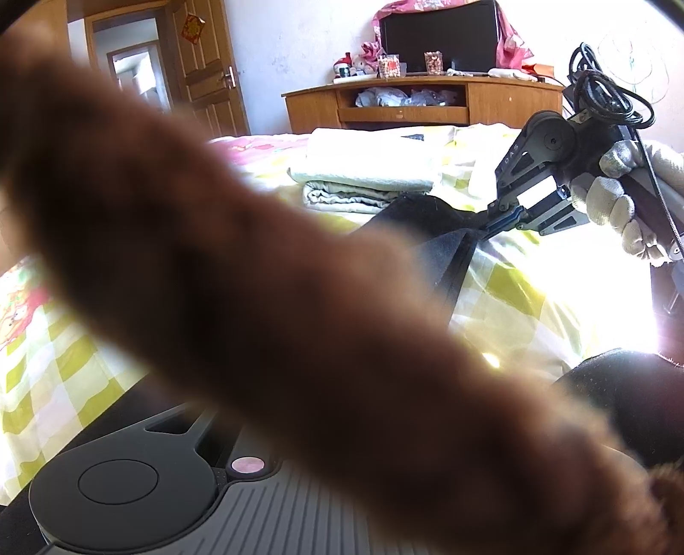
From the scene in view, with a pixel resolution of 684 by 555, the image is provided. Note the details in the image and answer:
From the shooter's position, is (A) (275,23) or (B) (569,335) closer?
(B) (569,335)

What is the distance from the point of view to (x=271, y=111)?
2116 mm

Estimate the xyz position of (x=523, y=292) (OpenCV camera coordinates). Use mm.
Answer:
(159, -2, 249)

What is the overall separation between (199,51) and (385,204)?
2797 millimetres

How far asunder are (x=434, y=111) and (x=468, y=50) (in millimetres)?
430

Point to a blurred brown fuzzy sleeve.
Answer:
(257,299)

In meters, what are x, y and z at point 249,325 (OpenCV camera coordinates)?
(-0.020, 0.007, 0.068)

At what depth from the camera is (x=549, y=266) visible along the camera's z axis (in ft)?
0.87

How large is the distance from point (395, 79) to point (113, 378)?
137.3 centimetres

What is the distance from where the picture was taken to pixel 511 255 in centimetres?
28.2

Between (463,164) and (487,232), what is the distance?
285mm

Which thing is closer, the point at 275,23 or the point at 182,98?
the point at 275,23

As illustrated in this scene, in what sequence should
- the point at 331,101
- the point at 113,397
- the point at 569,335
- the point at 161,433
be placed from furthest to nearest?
the point at 331,101, the point at 569,335, the point at 113,397, the point at 161,433

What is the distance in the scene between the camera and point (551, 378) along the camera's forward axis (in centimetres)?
19.4

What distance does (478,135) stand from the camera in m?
0.61

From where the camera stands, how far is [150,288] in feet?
0.21

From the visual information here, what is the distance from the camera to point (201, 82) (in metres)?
2.14

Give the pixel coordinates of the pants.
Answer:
(431, 223)

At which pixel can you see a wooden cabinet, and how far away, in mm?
(428, 102), 1152 mm

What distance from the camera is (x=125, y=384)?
0.18 metres
